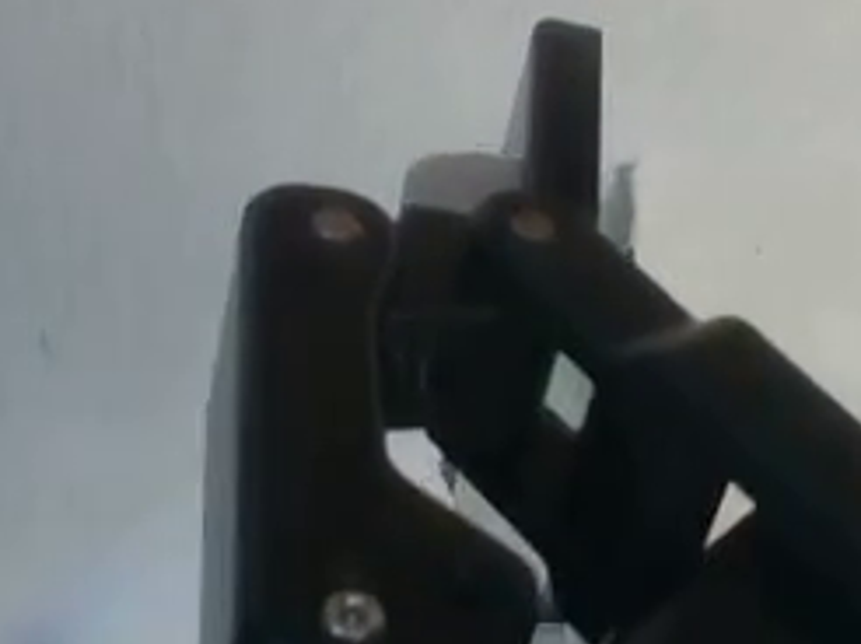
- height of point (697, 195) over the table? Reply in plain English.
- Its height is 0.0 centimetres.
